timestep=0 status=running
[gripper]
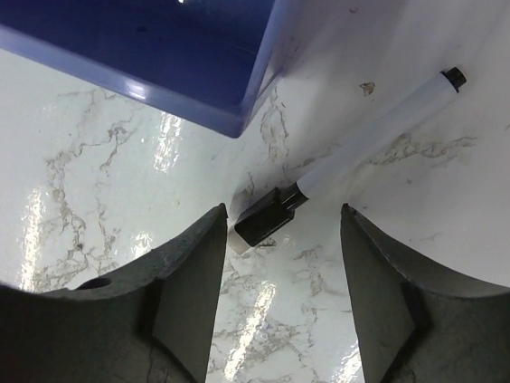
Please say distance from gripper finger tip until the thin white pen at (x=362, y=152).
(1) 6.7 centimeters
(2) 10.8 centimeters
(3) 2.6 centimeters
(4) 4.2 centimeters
4
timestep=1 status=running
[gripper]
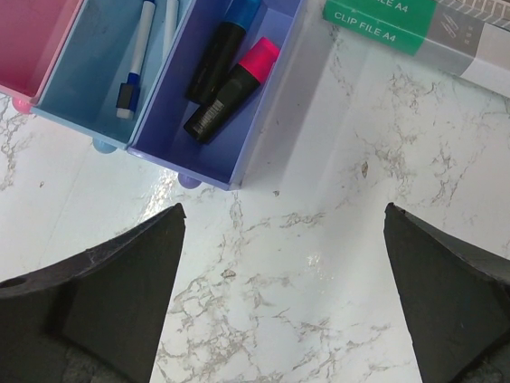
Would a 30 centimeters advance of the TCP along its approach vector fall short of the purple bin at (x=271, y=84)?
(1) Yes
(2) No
2
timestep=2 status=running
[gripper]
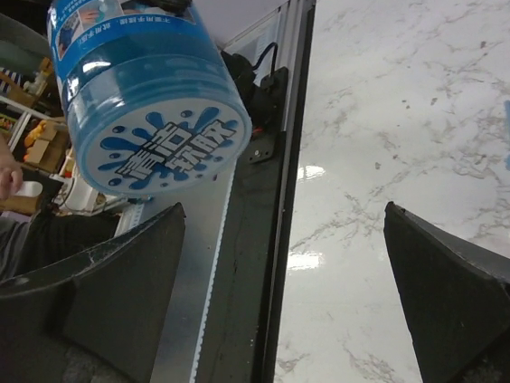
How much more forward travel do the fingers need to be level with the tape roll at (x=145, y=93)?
0.5 centimeters
